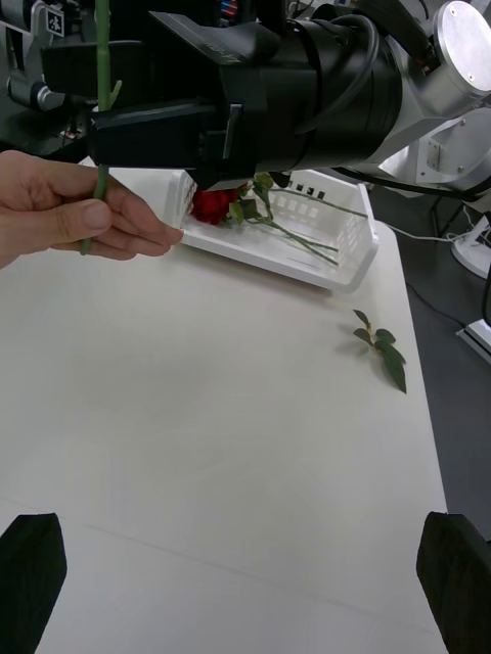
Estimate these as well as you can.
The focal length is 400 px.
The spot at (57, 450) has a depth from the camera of 0.413 metres.
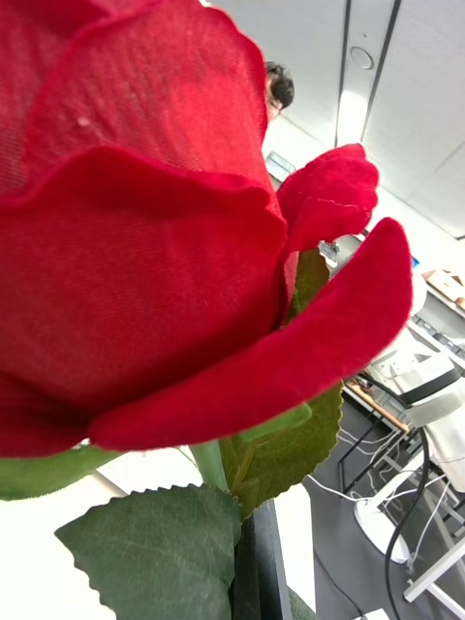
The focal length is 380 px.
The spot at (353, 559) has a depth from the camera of 2.208 metres.
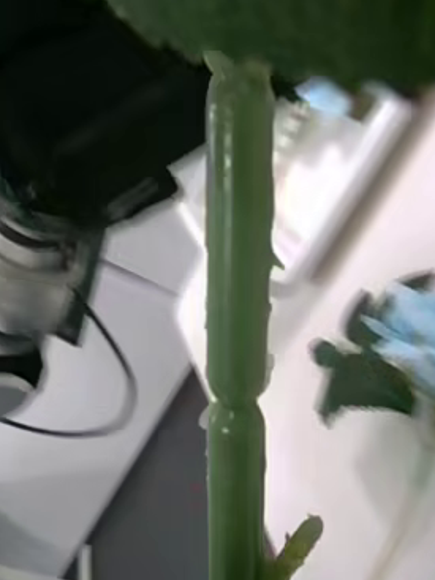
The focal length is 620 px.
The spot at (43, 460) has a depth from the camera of 2.795 metres.
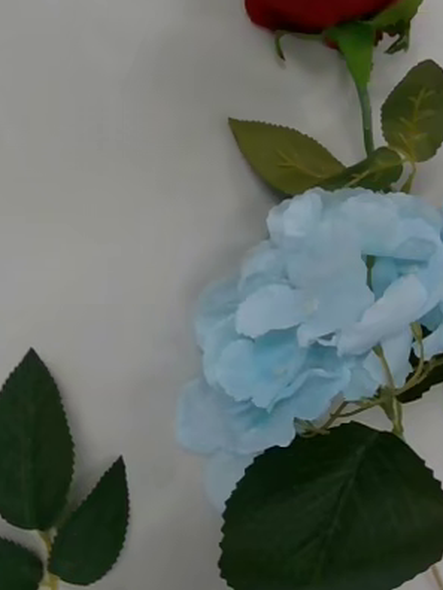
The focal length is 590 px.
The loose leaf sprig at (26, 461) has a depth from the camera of 0.254 metres.
